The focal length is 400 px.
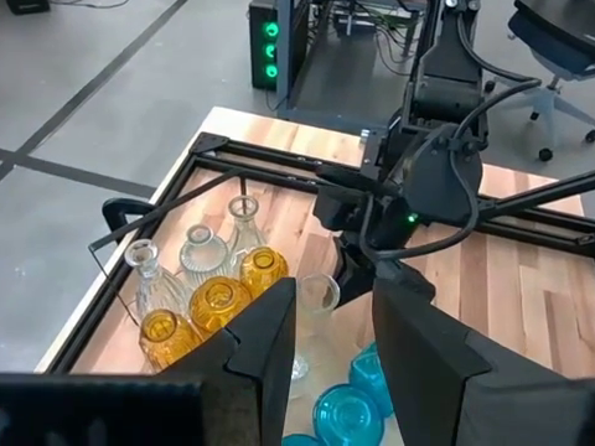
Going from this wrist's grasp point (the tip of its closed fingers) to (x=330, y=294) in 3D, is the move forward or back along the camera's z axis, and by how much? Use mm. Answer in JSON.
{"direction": "forward", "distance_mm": 340}

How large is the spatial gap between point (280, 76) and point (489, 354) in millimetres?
2239

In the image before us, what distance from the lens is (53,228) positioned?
67.41 inches

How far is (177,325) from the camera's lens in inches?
16.46

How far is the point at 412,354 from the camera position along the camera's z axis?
78 mm

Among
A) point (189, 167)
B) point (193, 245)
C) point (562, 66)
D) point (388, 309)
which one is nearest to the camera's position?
point (388, 309)

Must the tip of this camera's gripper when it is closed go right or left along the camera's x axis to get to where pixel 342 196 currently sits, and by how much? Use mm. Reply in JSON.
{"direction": "right", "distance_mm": 32}

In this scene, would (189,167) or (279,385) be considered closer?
(279,385)

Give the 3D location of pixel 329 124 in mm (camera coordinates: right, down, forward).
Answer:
(169, -525, 2147)

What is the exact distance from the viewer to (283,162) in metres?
0.771

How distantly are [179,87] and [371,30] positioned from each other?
1.278m

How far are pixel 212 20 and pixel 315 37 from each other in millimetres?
896

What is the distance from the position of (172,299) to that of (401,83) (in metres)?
2.315

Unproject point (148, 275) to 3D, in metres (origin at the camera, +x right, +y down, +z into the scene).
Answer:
(-0.161, 0.057, 0.435)

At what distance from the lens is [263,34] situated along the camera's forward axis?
2.140 meters

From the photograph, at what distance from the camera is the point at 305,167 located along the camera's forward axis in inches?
30.11

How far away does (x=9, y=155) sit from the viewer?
197.6cm

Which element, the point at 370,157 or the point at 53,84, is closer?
the point at 370,157

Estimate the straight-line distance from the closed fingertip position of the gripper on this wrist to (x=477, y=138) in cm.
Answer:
31.5

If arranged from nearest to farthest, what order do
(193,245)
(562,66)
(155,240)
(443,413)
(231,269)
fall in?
(443,413) → (193,245) → (231,269) → (155,240) → (562,66)

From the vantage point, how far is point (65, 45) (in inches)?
104.78

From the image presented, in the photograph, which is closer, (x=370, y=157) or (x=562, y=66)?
(x=370, y=157)

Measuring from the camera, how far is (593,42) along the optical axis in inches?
71.08

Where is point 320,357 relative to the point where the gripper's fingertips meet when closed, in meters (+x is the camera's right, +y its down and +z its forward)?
(0.017, 0.150, 0.395)

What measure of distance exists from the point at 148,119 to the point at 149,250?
6.549 ft

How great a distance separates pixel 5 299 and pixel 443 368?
1834 millimetres

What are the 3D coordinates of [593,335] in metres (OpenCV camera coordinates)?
(0.441, 0.167, 0.584)
